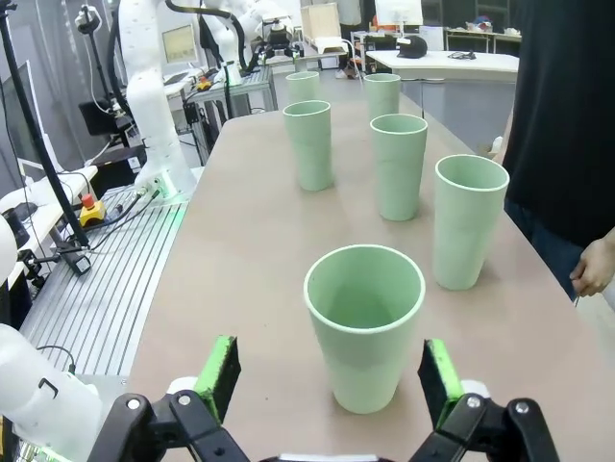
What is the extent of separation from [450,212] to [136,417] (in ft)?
1.182

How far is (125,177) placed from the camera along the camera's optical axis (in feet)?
7.417

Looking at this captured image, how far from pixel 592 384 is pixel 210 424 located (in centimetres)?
42.7

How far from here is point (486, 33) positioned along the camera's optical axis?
489.3cm

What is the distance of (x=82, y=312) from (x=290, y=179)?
585 mm

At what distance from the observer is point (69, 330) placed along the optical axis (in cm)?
64.7

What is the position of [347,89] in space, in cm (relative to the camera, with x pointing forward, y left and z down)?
(471.2, -58.8, -225.8)

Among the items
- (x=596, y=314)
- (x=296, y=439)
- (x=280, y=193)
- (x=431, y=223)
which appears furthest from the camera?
(x=596, y=314)

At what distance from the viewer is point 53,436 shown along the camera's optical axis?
1.085 ft

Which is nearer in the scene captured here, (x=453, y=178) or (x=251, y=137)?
(x=453, y=178)

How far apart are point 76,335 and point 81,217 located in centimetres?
47.4

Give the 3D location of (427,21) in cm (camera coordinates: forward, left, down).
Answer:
(477.3, -203.2, -376.4)

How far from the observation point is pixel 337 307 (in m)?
0.305

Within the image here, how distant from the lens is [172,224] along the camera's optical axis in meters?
0.925

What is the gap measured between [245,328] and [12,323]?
747 millimetres

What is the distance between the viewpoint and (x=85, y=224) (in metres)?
0.963

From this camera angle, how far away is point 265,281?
19.62 inches

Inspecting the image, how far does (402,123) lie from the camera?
1.711 ft

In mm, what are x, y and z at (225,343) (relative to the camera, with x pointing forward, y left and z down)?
(133, 33, 40)

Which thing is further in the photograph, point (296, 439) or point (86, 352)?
point (86, 352)

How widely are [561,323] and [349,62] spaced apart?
5707mm

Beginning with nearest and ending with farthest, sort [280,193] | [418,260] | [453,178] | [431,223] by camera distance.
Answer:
1. [453,178]
2. [418,260]
3. [431,223]
4. [280,193]

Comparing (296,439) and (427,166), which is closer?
(296,439)
